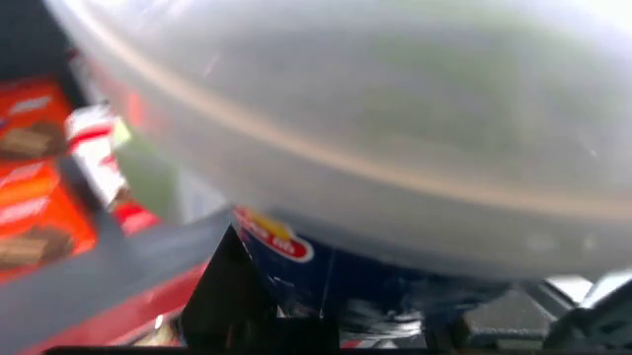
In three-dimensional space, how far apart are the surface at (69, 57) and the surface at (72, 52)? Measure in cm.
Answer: 0.8 centimeters
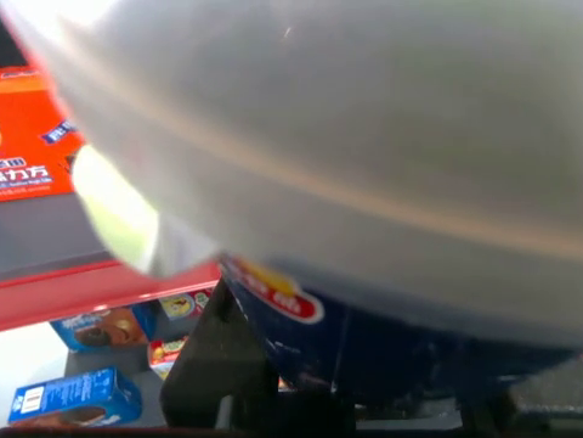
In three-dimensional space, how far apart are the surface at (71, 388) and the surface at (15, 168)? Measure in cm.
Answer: 36.3 centimeters
